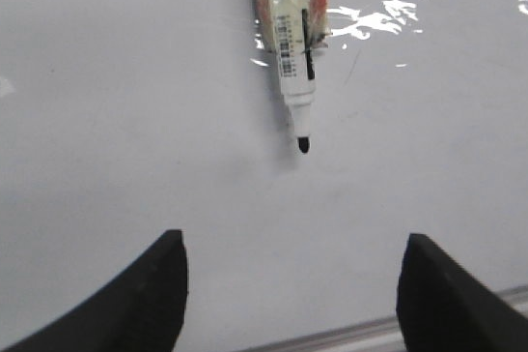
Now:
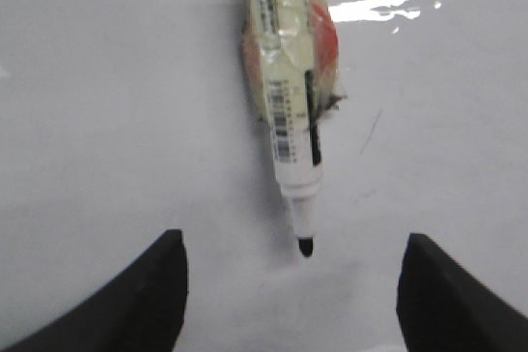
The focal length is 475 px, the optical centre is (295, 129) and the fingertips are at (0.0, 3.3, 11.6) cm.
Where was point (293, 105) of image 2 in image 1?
[293, 33]
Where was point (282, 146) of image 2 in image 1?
[285, 65]
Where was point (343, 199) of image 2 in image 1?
[331, 118]
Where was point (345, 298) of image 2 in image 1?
[335, 198]
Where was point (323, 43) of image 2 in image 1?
out of view
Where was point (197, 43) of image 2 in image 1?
out of view
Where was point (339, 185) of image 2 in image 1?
[328, 107]
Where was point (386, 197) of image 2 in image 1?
[366, 118]
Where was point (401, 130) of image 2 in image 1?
[375, 65]
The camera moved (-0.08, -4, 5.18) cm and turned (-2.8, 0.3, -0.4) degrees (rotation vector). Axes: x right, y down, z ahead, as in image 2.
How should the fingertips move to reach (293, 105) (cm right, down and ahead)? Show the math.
Match in image 1: (293, 33)
Lens distortion: small
Without the rotation = (293, 33) rotated by (2.8, -0.3, 0.4) degrees = (291, 9)
Disparity in y = 9 - 105 = -96 px
Pixels from centre = 9 - 129 = -120 px
Depth = (focal length * move down - pixels from centre * move ahead) / disparity = (475 * (-4) - (-120) * 5.18) / (-96) = (-1900 - (-621.6)) / (-96) = -1278.4 / (-96) = 13.3 cm
Right of the camera = (x - centre x) * depth / focal length = (293 - 295) * 13.3 / 475 = -0.1 cm
Down from the camera = (y - centre y) * depth / focal length = (105 - 129) * 13.3 / 475 = -0.7 cm
Offset = (right, down, depth) - fingertips = (-0.1, -0.7, 13.3) - (0.0, 3.3, 11.6) = (-0.1, -4.0, 1.7) cm
Between the fingers? no
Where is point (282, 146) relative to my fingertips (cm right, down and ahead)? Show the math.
Match in image 1: (285, 65)
Lens distortion: small
Without the rotation = (285, 65) rotated by (2.8, -0.3, 0.4) degrees = (283, 41)
Disparity in y = 41 - 146 = -105 px
Pixels from centre = 41 - 129 = -88 px
Depth = (focal length * move down - pixels from centre * move ahead) / disparity = (475 * (-4) - (-88) * 5.18) / (-105) = (-1900 - (-455.84)) / (-105) = -1444.16 / (-105) = 13.8 cm
Right of the camera = (x - centre x) * depth / focal length = (282 - 295) * 13.8 / 475 = -0.4 cm
Down from the camera = (y - centre y) * depth / focal length = (146 - 129) * 13.8 / 475 = 0.5 cm
Offset = (right, down, depth) - fingertips = (-0.4, 0.5, 13.8) - (0.0, 3.3, 11.6) = (-0.4, -2.8, 2.2) cm
Between the fingers? no
